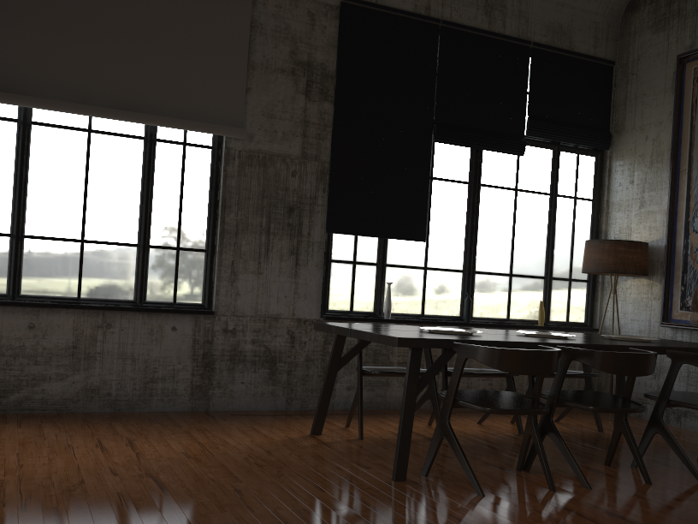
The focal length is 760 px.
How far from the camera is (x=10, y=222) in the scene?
22.8 ft

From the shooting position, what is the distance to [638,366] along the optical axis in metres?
5.40

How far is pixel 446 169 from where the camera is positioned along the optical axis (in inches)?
346

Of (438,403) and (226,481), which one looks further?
(438,403)

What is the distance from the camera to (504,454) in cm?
634

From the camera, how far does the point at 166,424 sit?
6.76 meters

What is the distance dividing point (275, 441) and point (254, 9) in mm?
4308

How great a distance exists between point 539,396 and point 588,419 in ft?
10.9

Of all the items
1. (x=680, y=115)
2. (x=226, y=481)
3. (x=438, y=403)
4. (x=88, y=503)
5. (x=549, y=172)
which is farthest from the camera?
(x=549, y=172)

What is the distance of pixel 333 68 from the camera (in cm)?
811

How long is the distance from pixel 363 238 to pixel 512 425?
255cm

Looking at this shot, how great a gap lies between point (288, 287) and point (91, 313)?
1956 millimetres

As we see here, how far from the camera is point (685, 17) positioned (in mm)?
8738

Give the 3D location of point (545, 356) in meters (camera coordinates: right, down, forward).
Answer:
(1.32, 0.64, 5.06)

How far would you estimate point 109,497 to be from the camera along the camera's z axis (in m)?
4.44

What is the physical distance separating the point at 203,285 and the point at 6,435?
2371 mm

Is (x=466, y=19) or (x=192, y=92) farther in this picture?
(x=466, y=19)

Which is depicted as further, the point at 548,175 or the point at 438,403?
the point at 548,175

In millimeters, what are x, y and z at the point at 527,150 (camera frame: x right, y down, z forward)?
(2176, -1359, 9253)

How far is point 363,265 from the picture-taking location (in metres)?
8.36

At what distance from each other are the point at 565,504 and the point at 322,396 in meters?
2.47

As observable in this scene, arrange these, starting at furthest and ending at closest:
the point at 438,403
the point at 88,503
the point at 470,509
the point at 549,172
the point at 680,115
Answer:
the point at 549,172 → the point at 680,115 → the point at 438,403 → the point at 470,509 → the point at 88,503

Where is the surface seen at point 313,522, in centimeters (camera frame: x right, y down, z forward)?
(-20, 146, 420)
